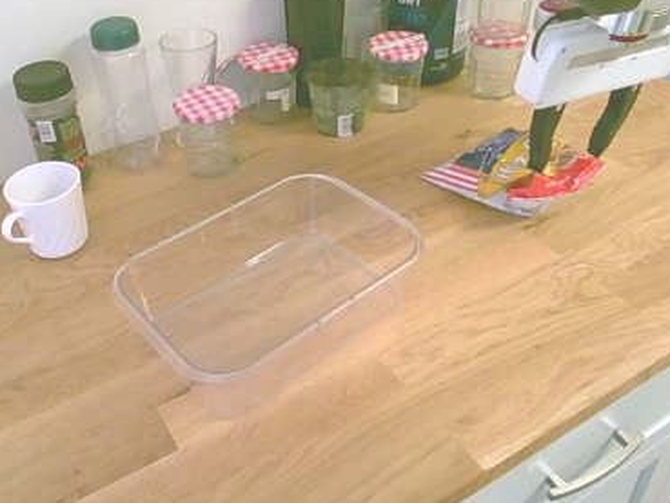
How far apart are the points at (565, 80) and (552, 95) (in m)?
0.018
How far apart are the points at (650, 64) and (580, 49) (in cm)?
11.6
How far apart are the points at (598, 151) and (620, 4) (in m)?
0.307
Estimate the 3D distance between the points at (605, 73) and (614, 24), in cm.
6.3
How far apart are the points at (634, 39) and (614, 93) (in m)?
0.103
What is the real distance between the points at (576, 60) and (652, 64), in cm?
11.2
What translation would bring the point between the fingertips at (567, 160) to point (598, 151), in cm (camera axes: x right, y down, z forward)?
3.8, -1.1, 0.7
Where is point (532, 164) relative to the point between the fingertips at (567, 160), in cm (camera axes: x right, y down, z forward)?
-4.6, 0.5, -1.9
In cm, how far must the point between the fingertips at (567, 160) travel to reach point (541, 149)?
6.3
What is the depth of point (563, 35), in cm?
66.8
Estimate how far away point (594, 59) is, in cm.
70.2
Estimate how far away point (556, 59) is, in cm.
67.4
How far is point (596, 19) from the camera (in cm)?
67.6
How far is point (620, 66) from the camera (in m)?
0.721
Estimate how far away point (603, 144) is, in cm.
80.8
